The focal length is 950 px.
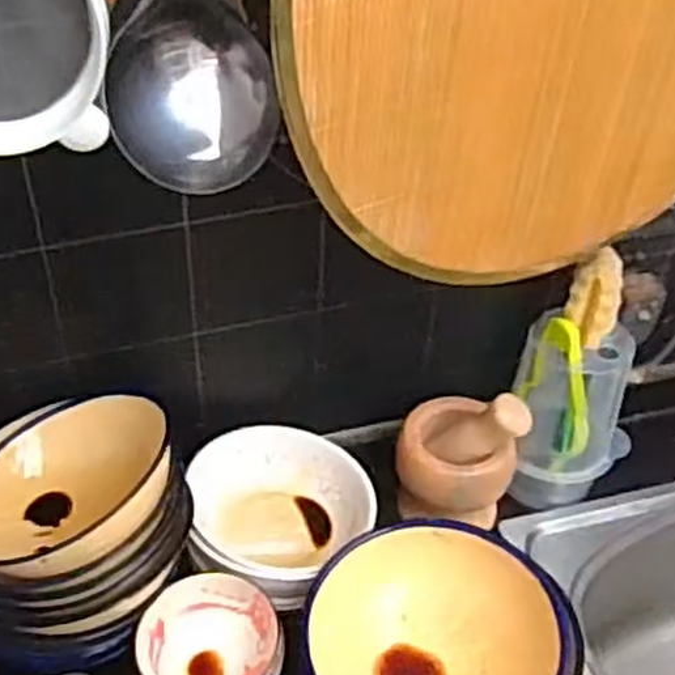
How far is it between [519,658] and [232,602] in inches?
8.91

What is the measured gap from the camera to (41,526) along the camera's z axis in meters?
0.73

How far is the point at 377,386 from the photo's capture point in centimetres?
91.0

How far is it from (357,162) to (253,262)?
27.7 cm

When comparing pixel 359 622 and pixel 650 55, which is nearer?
pixel 650 55

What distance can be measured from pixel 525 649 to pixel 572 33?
426 mm

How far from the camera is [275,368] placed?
849 mm

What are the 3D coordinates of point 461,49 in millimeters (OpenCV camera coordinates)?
(62, -149, 513)

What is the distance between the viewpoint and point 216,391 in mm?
830

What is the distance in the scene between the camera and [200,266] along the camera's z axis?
0.76m

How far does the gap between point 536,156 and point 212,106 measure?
0.22m

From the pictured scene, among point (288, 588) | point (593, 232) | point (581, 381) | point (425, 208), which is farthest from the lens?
point (581, 381)

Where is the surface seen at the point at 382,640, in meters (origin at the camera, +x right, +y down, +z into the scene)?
(0.035, 0.243, 0.754)

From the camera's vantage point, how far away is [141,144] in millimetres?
467

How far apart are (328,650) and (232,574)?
9.8cm

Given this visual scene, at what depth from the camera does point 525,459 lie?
92.5 cm

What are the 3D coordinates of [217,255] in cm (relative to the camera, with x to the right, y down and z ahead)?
(-9.8, -6.5, 76.6)

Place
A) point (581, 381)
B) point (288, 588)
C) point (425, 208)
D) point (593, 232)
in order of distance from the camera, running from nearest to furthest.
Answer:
point (425, 208) < point (593, 232) < point (288, 588) < point (581, 381)

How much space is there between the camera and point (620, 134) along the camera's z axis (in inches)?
24.95

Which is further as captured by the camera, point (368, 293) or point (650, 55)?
point (368, 293)

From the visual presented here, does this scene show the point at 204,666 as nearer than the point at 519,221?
No

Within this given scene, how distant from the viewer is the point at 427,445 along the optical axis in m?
0.87

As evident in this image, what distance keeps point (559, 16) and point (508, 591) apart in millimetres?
422
